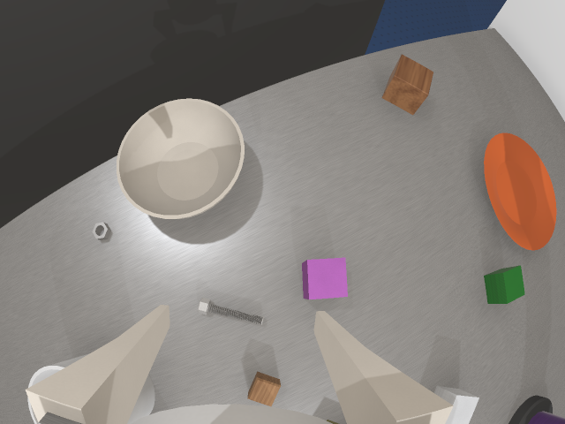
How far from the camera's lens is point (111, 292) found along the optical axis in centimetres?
24.0

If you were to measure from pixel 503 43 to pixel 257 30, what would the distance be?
0.529 meters

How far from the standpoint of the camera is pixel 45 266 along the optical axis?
0.238 meters

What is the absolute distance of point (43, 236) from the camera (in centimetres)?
24.6

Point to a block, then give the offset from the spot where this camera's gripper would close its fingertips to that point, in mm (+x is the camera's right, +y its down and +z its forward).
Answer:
(324,278), offset (54, -5, 81)

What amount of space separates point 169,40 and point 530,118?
667 mm

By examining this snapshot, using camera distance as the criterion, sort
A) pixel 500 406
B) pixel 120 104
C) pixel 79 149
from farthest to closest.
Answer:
pixel 79 149 → pixel 120 104 → pixel 500 406

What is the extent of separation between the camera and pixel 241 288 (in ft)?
0.825

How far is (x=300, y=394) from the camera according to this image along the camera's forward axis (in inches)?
9.03

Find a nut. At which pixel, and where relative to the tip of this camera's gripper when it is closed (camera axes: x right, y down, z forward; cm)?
[98,229], offset (-16.2, -4.0, 10.4)

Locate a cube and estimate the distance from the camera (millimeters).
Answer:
(264,389), 210 millimeters

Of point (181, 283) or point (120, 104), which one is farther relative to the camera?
point (120, 104)

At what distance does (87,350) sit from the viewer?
22.1cm

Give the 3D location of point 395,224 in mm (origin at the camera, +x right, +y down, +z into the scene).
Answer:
(113, 13, 277)

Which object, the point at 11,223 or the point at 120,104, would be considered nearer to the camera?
the point at 11,223

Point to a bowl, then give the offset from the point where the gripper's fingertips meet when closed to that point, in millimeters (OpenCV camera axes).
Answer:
[180,159], offset (-80, -110, 129)

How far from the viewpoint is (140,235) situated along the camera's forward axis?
0.842 ft

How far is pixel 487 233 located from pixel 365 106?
0.204 metres

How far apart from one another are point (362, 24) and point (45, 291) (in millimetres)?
928

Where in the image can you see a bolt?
(226,312)

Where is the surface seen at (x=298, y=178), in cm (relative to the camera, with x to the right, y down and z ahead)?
(1.6, -3.2, 28.2)

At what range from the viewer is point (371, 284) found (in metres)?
0.260
